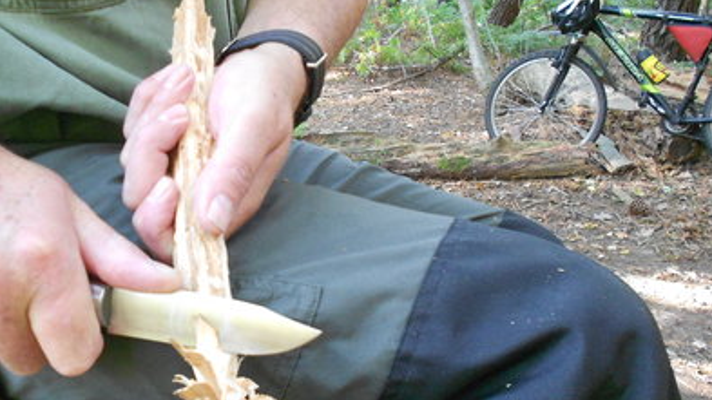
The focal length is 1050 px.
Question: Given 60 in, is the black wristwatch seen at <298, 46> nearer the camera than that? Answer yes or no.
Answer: yes

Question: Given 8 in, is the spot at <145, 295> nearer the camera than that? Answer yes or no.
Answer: no

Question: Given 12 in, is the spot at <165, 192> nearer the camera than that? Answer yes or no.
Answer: no

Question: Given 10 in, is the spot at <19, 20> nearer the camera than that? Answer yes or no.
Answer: no

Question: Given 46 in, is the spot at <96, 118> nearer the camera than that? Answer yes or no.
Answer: yes

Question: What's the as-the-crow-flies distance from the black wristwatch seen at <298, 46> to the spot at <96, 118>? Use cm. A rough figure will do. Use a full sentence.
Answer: Measured point to point, the black wristwatch seen at <298, 46> and the spot at <96, 118> are 13 cm apart.

